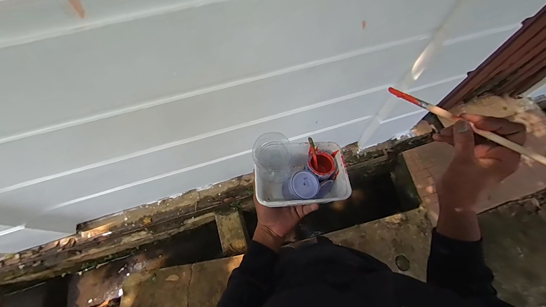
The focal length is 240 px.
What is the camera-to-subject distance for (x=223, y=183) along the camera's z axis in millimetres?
1605

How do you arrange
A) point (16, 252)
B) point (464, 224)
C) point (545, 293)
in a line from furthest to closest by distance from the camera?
1. point (16, 252)
2. point (545, 293)
3. point (464, 224)

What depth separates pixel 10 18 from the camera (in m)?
0.492

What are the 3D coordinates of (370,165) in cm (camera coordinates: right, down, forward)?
(68.6, 8.4, 165.4)

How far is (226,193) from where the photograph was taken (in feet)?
5.200

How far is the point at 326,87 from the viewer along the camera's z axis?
125.0cm

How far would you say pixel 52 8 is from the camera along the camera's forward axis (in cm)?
50.0

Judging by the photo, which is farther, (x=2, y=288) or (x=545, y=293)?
(x=2, y=288)

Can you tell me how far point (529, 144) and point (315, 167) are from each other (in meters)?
1.860

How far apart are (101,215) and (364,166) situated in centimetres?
181.0

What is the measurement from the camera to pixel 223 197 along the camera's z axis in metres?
1.571

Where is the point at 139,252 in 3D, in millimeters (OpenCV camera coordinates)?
(-1014, 751, 1796)

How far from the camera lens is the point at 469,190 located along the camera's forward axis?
0.332m

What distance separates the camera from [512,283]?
1.297 metres

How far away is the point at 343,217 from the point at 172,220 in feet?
4.396

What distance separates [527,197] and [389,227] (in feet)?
2.795

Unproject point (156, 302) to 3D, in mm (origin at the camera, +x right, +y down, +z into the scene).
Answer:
(-642, 826, 1305)

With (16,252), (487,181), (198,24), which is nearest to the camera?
(487,181)

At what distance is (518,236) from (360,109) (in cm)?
115.4

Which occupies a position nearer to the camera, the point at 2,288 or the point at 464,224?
the point at 464,224

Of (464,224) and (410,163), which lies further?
(410,163)

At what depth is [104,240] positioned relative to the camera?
4.922 feet

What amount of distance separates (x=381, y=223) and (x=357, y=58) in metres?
0.959
